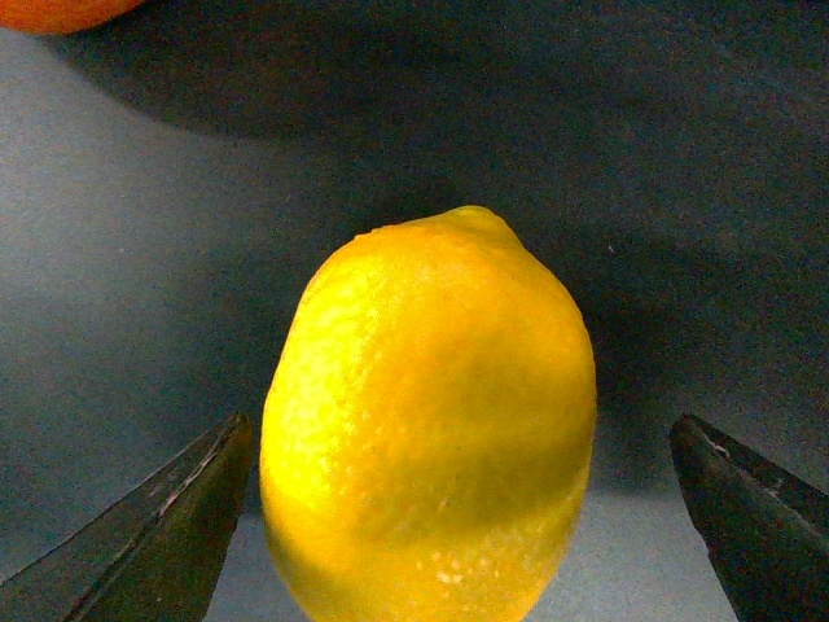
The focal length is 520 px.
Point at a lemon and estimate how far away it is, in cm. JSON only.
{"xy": [428, 415], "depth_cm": 7.2}
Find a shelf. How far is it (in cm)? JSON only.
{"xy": [130, 259], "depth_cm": 12.9}
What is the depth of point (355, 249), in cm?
8.3
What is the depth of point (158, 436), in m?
0.128
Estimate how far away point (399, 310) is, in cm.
7.3
